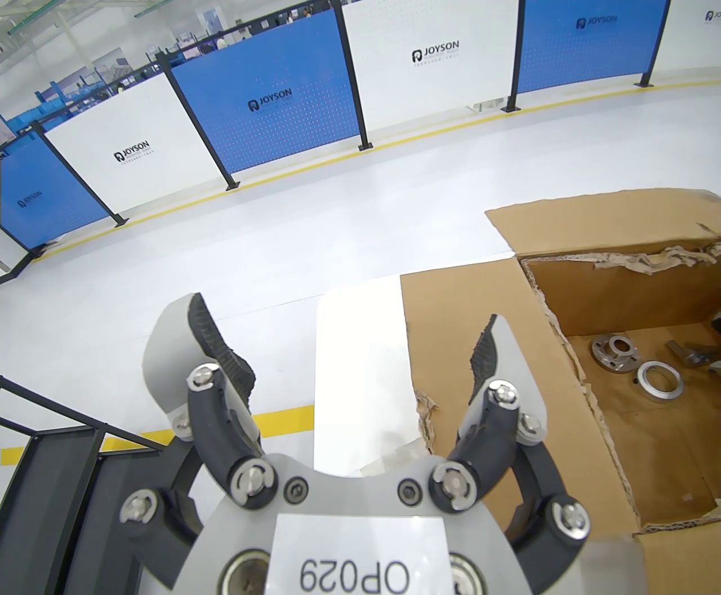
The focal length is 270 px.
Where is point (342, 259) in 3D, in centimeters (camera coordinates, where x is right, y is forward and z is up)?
(-3.2, 162.9, 25.8)

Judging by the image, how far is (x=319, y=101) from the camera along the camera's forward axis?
92.77 inches

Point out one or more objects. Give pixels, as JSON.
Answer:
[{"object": "cardboard box", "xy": [598, 226]}]

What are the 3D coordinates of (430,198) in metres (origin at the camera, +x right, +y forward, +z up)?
(0.565, 1.847, 0.715)

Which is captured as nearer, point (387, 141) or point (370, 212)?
point (370, 212)

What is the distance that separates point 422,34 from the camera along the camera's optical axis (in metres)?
2.064

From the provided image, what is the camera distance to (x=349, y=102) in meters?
2.381

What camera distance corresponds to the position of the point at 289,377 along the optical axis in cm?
120.8

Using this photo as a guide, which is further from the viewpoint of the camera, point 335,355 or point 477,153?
point 477,153

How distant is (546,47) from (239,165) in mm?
3033

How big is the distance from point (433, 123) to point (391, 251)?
6.228 ft

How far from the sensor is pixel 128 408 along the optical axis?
51.10 inches

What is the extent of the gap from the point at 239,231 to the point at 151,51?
2.059 m

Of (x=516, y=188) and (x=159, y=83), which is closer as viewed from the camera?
(x=516, y=188)

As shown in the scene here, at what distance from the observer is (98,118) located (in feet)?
7.309

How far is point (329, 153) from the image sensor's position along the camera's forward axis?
2.721 metres

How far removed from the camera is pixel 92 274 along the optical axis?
2260mm

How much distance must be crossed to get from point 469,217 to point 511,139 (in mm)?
1170
